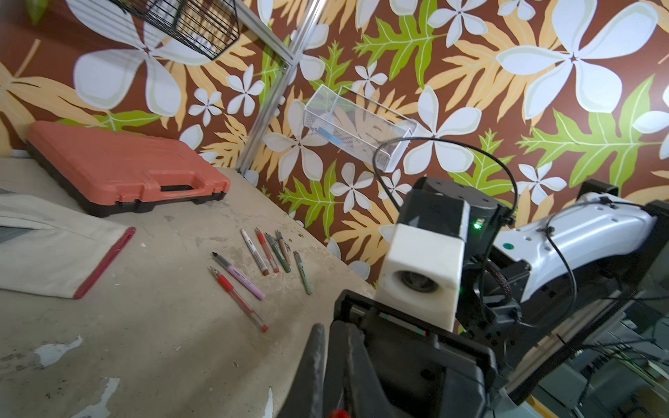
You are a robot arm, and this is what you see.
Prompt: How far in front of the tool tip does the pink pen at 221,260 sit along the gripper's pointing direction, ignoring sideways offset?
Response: Roughly 270 millimetres ahead of the tips.

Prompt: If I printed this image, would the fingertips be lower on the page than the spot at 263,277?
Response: Yes.

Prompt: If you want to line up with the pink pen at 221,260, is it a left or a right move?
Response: Looks like left.

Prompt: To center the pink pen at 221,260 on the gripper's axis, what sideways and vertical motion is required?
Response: It's 198 millimetres to the left and 181 millimetres down in the gripper's frame.

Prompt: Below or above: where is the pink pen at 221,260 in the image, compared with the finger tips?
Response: In the image, the pink pen at 221,260 is above the finger tips.

